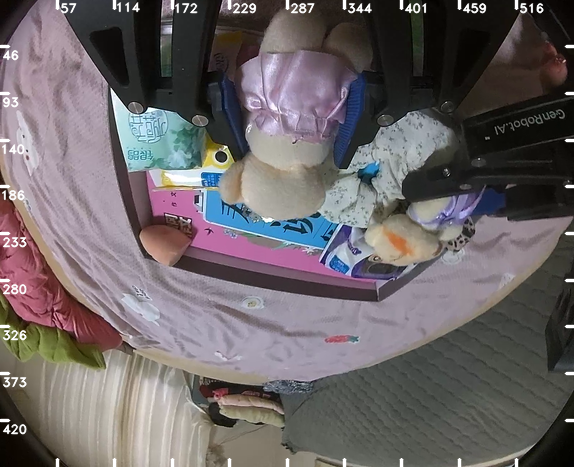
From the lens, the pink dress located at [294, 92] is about 72 mm away.
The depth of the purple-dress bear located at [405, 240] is 130 mm.
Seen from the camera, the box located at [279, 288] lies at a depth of 242 mm.
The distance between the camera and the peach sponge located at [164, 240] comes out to 190 mm.
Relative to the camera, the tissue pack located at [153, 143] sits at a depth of 96 mm.
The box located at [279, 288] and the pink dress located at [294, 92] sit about 211 mm from each other.
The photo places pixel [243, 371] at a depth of 687 mm.
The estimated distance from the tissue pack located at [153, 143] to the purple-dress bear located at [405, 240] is 159 mm.
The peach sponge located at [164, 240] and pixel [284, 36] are 197 mm apart.
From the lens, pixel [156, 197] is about 181 mm away.
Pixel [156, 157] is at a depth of 103 mm.
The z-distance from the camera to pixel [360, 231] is 173 mm.
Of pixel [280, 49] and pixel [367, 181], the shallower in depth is pixel [280, 49].
